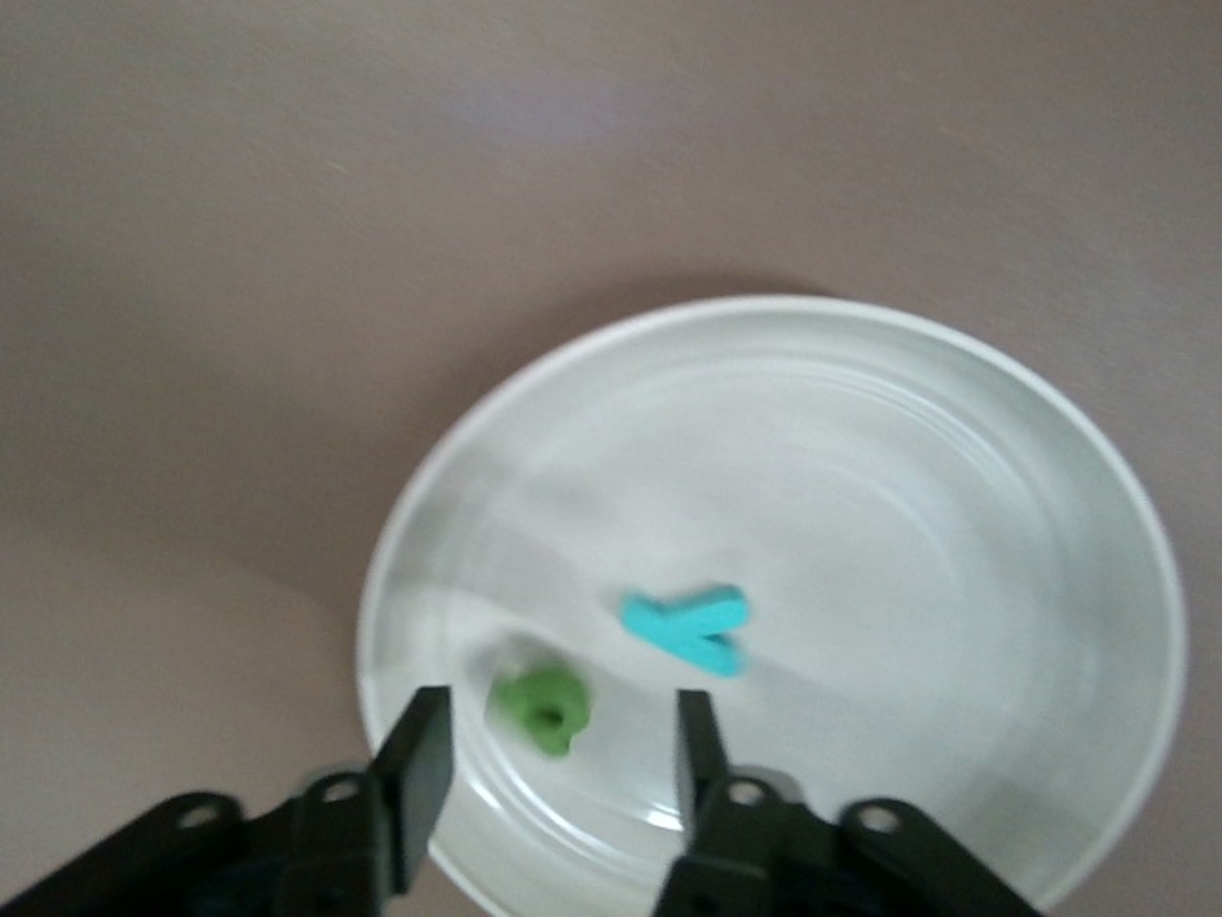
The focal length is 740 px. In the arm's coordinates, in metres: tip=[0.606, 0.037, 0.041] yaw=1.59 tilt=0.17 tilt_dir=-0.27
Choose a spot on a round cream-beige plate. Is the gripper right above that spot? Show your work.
Round cream-beige plate: at (915, 478)
Spot straight below the gripper: (581, 643)
Gap right in the image ≈ 0.084 m
Gap up in the image ≈ 0.047 m
Image right, in the arm's axes = (cos(yaw), sin(yaw)) = (cos(1.59), sin(1.59)) = (-0.019, 1.000)
Image up, in the arm's axes = (-sin(yaw), cos(yaw)) = (-1.000, -0.019)
Move = gap right * image right + gap up * image up = 0.084 * (-0.019, 1.000) + 0.047 * (-1.000, -0.019) = (-0.049, 0.083) m
Goal = tip + move = (0.606, 0.037) + (-0.049, 0.083) = (0.557, 0.120) m
Length of the move = sqrt((-0.049)^2 + 0.083^2) = 0.096 m
Lined up (within 0.02 m)? 0.096 >= 0.02, so no
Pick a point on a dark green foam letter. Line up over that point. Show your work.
Dark green foam letter: at (543, 705)
Spot straight below the gripper: (581, 643)
Gap right in the image ≈ -0.010 m
Gap up in the image ≈ -0.019 m
Image right, in the arm's axes = (cos(yaw), sin(yaw)) = (cos(1.59), sin(1.59)) = (-0.019, 1.000)
Image up, in the arm's axes = (-sin(yaw), cos(yaw)) = (-1.000, -0.019)
Move = gap right * image right + gap up * image up = -0.010 * (-0.019, 1.000) + (-0.019) * (-1.000, -0.019) = (0.019, -0.010) m
Goal = tip + move = (0.606, 0.037) + (0.019, -0.010) = (0.625, 0.027) m
Length of the move = sqrt(0.019^2 + (-0.010)^2) = 0.021 m
Lined up to begin with (within 0.02 m)? 0.021 >= 0.02, so no
